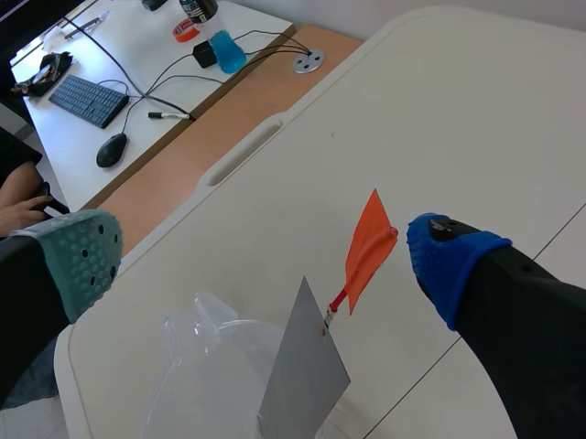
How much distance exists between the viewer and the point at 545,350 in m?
0.066

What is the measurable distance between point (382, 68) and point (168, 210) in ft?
1.694

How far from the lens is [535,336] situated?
0.069m

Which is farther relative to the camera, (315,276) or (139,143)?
(139,143)

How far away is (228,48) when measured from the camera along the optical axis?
0.867 metres

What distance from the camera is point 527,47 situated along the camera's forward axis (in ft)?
1.062

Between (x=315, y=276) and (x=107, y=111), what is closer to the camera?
(x=315, y=276)

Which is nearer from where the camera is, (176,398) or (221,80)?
(176,398)

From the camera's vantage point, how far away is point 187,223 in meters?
0.363

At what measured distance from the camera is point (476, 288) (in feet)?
0.284

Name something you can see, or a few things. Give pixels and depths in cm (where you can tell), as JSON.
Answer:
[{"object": "grey metal plate", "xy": [302, 384]}, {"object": "keyboard", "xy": [87, 98], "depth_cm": 108.3}]

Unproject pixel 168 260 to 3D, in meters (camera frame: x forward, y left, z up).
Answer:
(0.347, 0.125, -0.041)

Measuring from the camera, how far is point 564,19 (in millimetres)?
438

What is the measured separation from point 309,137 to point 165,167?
537mm

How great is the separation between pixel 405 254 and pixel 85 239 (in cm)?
22.2

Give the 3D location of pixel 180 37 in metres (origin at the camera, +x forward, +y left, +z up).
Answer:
(1.081, 0.356, 0.551)

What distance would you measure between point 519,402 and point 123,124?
1053 mm

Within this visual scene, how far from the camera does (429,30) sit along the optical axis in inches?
15.06
